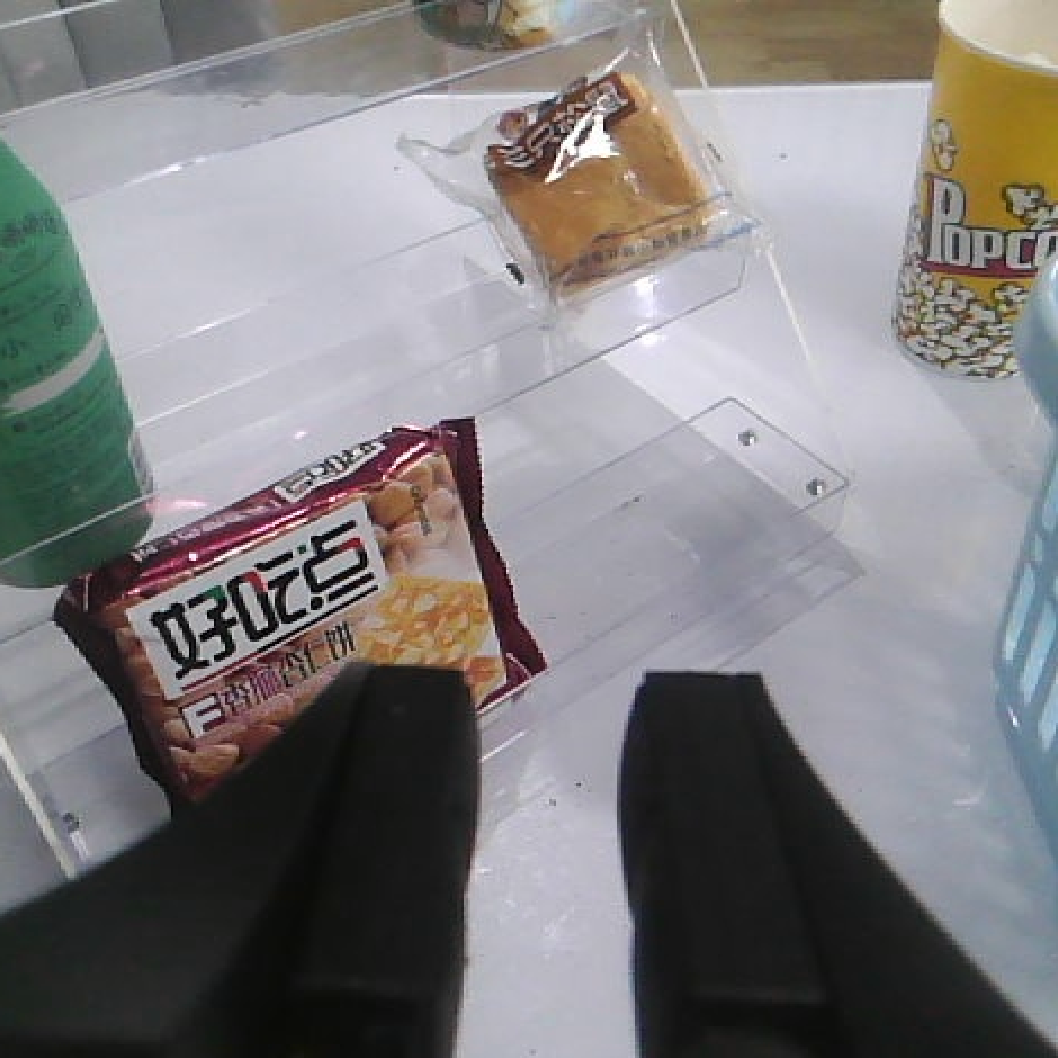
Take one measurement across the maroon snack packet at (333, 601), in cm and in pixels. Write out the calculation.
Real span: about 14.1 cm
Edges: (100, 676), (496, 549)
Span in pixels = sqrt((496 - 100)^2 + (676 - 549)^2) = 416 px
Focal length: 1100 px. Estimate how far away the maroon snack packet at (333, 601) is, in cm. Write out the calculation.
Distance from the camera = focal length * real span / span in pixels = 1100 * 14.1 / 416 = 37.3 cm
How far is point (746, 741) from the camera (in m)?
0.10
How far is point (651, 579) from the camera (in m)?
0.50
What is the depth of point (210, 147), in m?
0.39
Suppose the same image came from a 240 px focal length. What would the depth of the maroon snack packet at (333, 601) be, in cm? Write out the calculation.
Distance from the camera = focal length * real span / span in pixels = 240 * 14.1 / 416 = 8.1 cm
